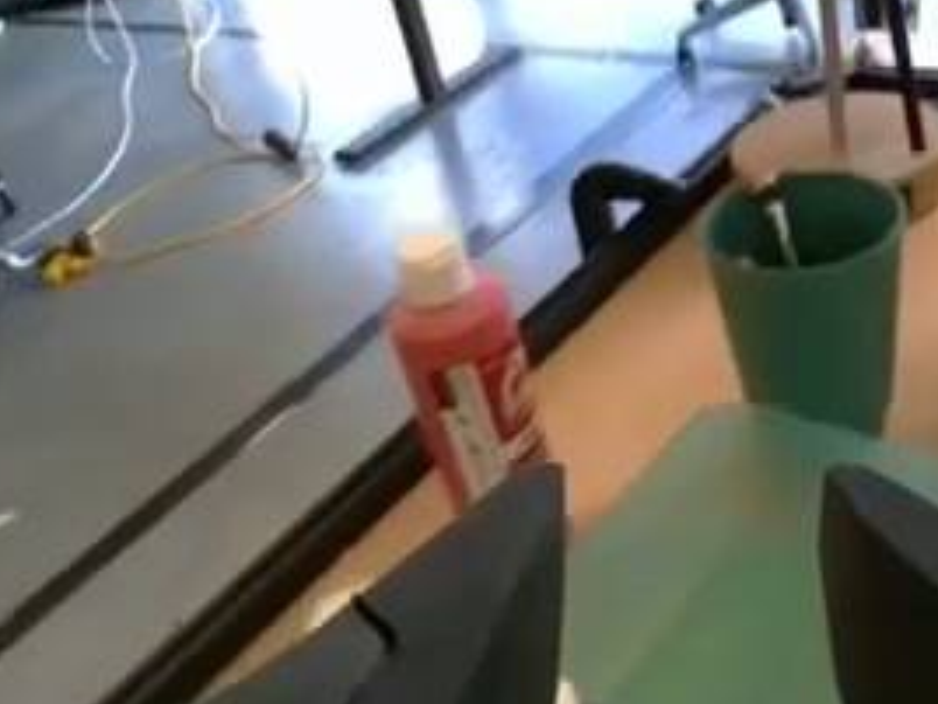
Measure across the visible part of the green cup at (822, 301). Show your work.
Real size: about 7.5 cm
Endpoints: (714, 293), (895, 307)
Size in pixels = sqrt((895 - 714)^2 + (307 - 293)^2) = 182 px
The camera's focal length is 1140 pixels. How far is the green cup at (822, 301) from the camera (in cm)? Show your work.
Distance from the camera = focal length * real size / size in pixels = 1140 * 7.5 / 182 = 47.0 cm
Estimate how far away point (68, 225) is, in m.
3.069
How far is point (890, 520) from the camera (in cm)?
9.0
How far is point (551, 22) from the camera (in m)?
3.660
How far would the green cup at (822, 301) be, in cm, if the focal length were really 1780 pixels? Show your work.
Distance from the camera = focal length * real size / size in pixels = 1780 * 7.5 / 182 = 73.4 cm
